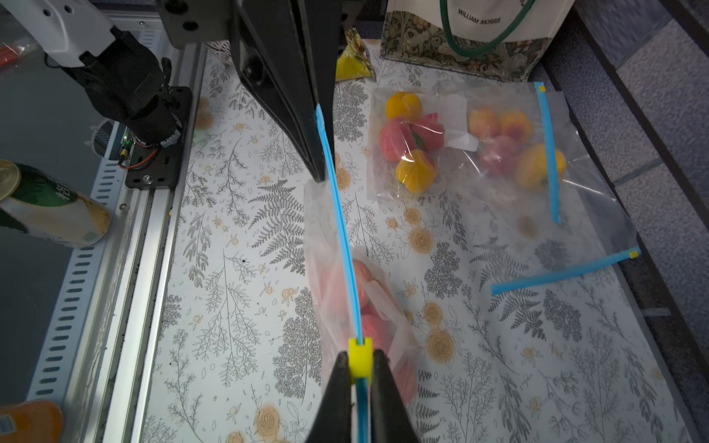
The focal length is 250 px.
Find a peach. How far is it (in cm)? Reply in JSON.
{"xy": [483, 122], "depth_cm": 43.8}
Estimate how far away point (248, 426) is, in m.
0.297
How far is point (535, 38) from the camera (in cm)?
48.4
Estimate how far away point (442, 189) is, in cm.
44.7
